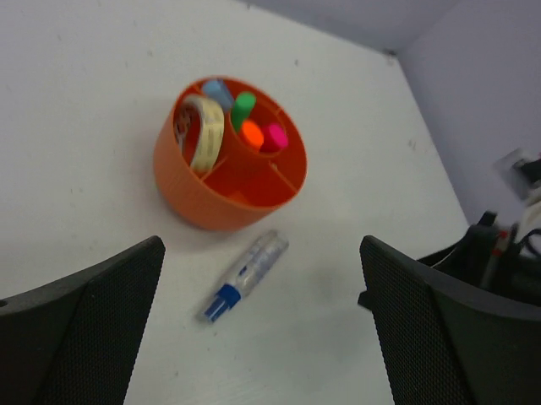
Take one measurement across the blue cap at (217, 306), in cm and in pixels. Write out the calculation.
Actual size ≈ 3.8 cm
Opposite edges: (206, 318), (235, 288)
Size in the image = √((235 − 206)² + (318 − 288)²) = 42 px
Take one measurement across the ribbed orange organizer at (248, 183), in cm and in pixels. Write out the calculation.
Actual size ≈ 13.4 cm
Opposite edges: (164, 126), (296, 192)
Size in the image = √((296 − 164)² + (192 − 126)²) = 148 px
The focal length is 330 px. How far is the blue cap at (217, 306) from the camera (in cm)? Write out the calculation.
Depth = focal length × actual size / size in the image = 330 × 3.8 / 42 = 29.9 cm
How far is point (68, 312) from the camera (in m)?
0.082
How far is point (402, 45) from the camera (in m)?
0.846
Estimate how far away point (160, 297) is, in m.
0.306
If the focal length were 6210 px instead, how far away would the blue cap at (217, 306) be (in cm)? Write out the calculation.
Depth = focal length × actual size / size in the image = 6210 × 3.8 / 42 = 561.9 cm
